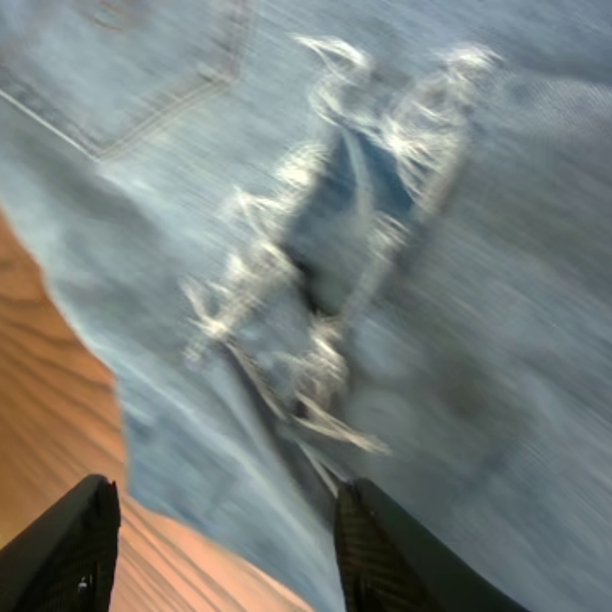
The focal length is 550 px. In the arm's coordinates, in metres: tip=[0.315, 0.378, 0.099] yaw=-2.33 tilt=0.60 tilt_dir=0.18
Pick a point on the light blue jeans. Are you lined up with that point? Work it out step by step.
Light blue jeans: pixel (390, 218)
Spot straight below the gripper: (378, 383)
Offset right in the picture ≈ 0.002 m
Offset up in the picture ≈ 0.056 m
Picture right, in the arm's axes = (cos(yaw), sin(yaw)) = (cos(-2.33), sin(-2.33)) = (-0.688, -0.725)
Picture up, in the arm's axes = (-sin(yaw), cos(yaw)) = (0.725, -0.688)
Move = offset right × picture right + offset up × picture up = 0.002 × (-0.688, -0.725) + 0.056 × (0.725, -0.688) = (0.039, -0.040) m
Goal = tip + move = (0.315, 0.378) + (0.039, -0.040) = (0.354, 0.338) m
Length of the move = √(0.039² + (-0.040)²) = 0.056 m
Lined up (within 0.02 m)? 0.056 ≥ 0.02, so no
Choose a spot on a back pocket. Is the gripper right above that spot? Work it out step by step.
Back pocket: pixel (99, 65)
Spot straight below the gripper: (378, 383)
Offset right in the picture ≈ -0.126 m
Offset up in the picture ≈ 0.126 m
Picture right, in the arm's axes = (cos(yaw), sin(yaw)) = (cos(-2.33), sin(-2.33)) = (-0.688, -0.725)
Picture up, in the arm's axes = (-sin(yaw), cos(yaw)) = (0.725, -0.688)
Move = offset right × picture right + offset up × picture up = -0.126 × (-0.688, -0.725) + 0.126 × (0.725, -0.688) = (0.178, 0.005) m
Goal = tip + move = (0.315, 0.378) + (0.178, 0.005) = (0.493, 0.383) m
Length of the move = √(0.178² + 0.005²) = 0.178 m
Lined up (within 0.02 m)? 0.178 ≥ 0.02, so no
